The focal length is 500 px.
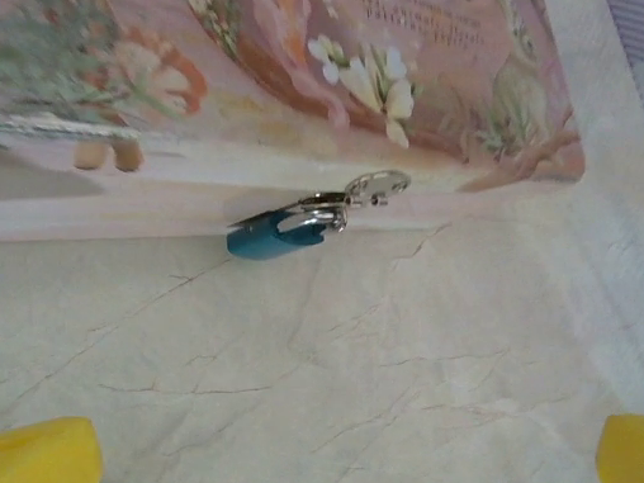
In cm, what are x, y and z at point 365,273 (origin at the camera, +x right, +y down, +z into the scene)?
(2.1, 1.5, 23.3)

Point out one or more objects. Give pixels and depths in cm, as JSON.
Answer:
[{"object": "small blue padlock", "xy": [273, 236], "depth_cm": 16.4}, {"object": "pink floral tin", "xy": [263, 64], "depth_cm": 11.4}]

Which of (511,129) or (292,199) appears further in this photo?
(511,129)

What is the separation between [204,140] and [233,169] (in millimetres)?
14

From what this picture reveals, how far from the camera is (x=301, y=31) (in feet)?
0.409

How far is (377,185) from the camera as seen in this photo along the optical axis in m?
0.141

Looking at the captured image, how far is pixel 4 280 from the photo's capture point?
0.148 m

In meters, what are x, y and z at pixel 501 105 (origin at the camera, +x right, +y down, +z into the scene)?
(0.064, -0.048, 0.175)

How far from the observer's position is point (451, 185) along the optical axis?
16.3 cm

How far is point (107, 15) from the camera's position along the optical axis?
0.093 meters

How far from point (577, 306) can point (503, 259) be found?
0.295 ft

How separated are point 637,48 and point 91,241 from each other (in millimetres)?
671

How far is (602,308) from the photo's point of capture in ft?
1.218

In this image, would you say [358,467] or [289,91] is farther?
[358,467]

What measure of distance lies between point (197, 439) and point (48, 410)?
0.047 m

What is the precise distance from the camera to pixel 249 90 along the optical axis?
11.0 centimetres

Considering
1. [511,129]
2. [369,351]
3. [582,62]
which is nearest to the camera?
[511,129]

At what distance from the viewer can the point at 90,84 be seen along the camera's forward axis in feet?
0.289
